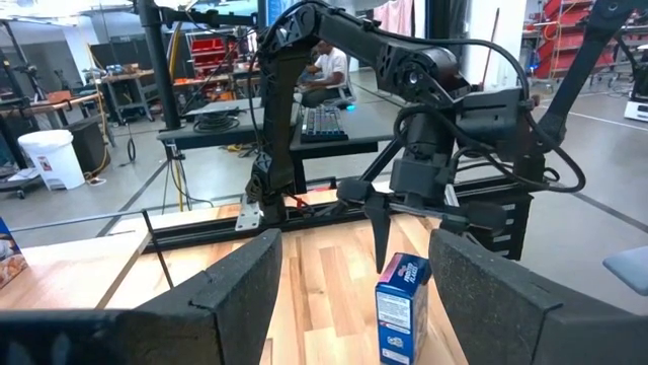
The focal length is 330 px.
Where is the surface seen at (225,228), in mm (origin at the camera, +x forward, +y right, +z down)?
(727, -225, 95)

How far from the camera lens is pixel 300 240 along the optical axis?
67.7 centimetres

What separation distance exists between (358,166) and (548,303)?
2878 millimetres

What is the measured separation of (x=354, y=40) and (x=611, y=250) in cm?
218.8

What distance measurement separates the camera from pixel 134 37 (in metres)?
4.81

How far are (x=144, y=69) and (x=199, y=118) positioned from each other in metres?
4.92

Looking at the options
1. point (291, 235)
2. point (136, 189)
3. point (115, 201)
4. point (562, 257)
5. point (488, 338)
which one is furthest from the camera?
point (136, 189)

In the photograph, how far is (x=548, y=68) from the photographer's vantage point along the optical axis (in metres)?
5.49

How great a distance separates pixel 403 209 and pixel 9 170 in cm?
487.2

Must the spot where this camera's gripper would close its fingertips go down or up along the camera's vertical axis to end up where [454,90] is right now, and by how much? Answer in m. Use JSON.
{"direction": "up", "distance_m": 0.129}

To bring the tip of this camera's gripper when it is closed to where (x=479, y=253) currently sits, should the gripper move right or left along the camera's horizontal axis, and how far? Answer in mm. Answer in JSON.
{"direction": "right", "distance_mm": 30}

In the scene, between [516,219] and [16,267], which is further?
[516,219]

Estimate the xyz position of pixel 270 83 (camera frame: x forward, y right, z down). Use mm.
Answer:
(547, -94, -170)

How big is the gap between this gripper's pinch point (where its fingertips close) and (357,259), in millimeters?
507

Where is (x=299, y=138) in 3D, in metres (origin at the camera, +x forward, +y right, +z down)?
(1.115, -0.094, -0.160)

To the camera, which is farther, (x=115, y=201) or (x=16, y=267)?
(x=115, y=201)

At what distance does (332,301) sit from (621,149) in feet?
12.62

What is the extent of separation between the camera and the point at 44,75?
14.083 feet

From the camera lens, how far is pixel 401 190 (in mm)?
338

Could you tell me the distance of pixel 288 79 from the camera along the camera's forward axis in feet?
1.80

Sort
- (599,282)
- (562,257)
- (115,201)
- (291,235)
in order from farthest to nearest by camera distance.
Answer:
1. (115,201)
2. (562,257)
3. (599,282)
4. (291,235)

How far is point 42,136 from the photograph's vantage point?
3.40 m

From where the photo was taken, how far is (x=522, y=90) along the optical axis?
0.33 m

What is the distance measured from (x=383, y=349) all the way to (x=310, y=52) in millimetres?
443

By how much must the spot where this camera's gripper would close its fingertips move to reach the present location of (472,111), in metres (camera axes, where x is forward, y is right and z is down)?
(0.247, 0.149, -0.100)

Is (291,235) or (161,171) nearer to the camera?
(291,235)

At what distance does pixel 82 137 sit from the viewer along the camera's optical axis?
364.5 centimetres
